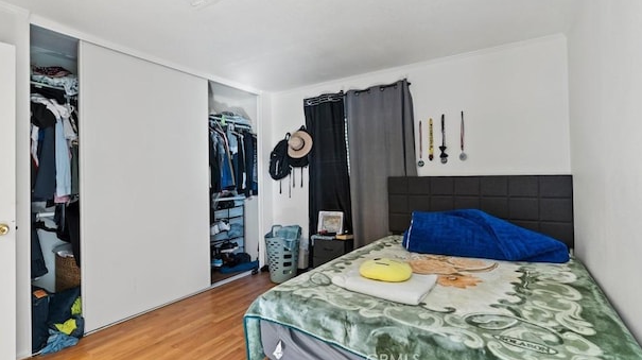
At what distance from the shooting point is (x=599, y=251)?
1.74 m

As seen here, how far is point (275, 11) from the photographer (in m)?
2.04

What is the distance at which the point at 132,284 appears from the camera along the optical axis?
8.53 feet

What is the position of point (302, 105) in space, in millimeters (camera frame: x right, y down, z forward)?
(-231, -951, 3896)

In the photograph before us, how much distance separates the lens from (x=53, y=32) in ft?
7.27

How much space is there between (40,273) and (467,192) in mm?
3580

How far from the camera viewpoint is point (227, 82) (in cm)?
350

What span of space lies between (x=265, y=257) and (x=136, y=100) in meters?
2.36

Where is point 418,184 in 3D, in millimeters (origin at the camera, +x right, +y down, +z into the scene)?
(971, 41, 3055)

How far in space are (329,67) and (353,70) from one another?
0.98 feet

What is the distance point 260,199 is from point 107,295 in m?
1.93

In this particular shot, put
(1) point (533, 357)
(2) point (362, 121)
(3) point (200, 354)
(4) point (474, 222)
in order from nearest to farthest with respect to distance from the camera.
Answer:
1. (1) point (533, 357)
2. (3) point (200, 354)
3. (4) point (474, 222)
4. (2) point (362, 121)

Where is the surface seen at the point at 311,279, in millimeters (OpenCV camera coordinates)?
(-54, 562, 1722)

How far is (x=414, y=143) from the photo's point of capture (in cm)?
317

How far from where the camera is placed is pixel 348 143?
11.6 feet

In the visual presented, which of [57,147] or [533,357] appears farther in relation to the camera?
[57,147]

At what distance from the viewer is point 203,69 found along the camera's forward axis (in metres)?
3.13

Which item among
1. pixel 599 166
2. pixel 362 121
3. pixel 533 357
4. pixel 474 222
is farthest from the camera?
pixel 362 121

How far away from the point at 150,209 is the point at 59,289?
1048mm

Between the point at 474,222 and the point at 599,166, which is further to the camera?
the point at 474,222

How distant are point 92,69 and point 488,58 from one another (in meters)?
3.36

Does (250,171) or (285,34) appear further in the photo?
(250,171)

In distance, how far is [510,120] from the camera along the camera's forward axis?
272cm
